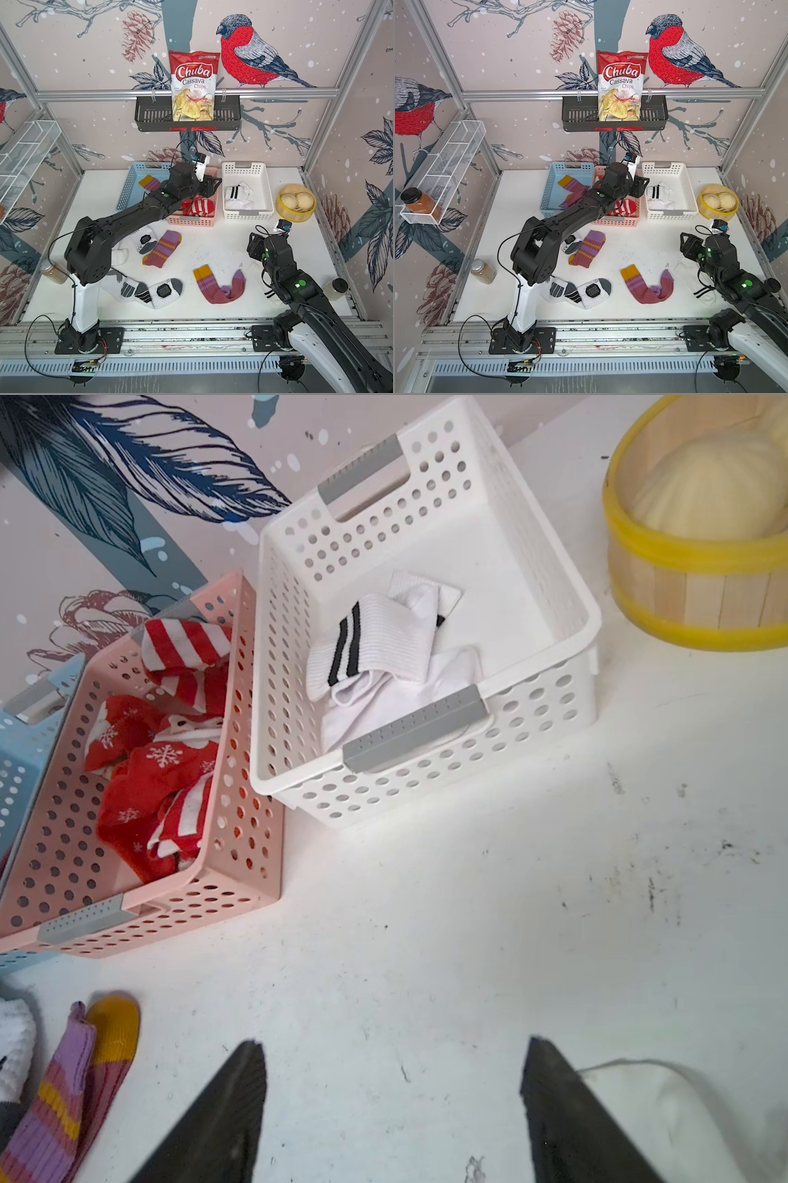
the plain white sock at pixel column 690, row 1127 side-to-side offset: Right 12cm
the plain white sock at pixel column 690, row 1127 up/down offset (gripper frame): Down 11cm
the plain white sock at pixel column 690, row 1127 z distance from camera: 19cm
